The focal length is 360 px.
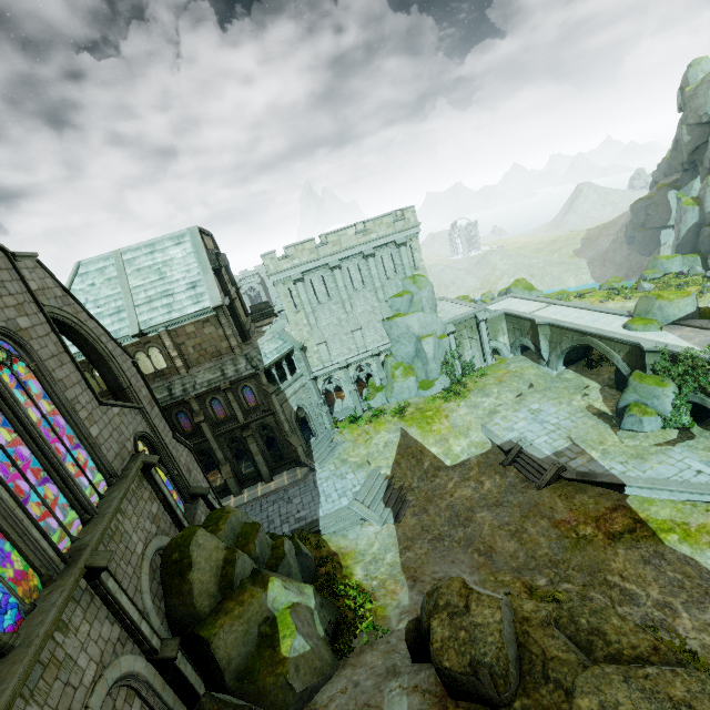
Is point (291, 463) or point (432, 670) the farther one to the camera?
point (291, 463)

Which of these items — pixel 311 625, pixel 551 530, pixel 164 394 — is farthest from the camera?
pixel 164 394

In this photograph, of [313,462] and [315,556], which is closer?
[315,556]

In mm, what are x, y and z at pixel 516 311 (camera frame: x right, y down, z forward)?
(15715, -4266, 34562)

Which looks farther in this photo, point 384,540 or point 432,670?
point 384,540

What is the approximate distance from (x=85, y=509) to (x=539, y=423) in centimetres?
2699

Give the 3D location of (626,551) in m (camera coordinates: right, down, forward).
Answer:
(13.42, 9.74, 17.56)

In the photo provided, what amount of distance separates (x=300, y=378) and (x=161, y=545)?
17795mm

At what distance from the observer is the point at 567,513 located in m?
20.0

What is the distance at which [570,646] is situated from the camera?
30.6 ft

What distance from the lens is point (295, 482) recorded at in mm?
28406

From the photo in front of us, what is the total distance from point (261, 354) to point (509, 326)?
965 inches

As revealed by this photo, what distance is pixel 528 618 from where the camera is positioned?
33.7 ft

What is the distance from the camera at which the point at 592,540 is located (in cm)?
1850

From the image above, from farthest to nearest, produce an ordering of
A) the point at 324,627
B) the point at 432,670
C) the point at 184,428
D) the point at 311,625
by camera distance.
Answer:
the point at 184,428
the point at 324,627
the point at 311,625
the point at 432,670

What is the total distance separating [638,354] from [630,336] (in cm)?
127

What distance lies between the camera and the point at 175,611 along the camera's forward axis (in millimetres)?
13734

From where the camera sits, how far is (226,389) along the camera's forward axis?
1061 inches

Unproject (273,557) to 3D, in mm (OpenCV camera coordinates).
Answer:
(-3969, 9856, 17281)

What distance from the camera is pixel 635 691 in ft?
25.8

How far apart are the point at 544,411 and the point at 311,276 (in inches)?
852

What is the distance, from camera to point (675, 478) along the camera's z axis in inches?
752

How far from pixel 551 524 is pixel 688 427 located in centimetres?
1098
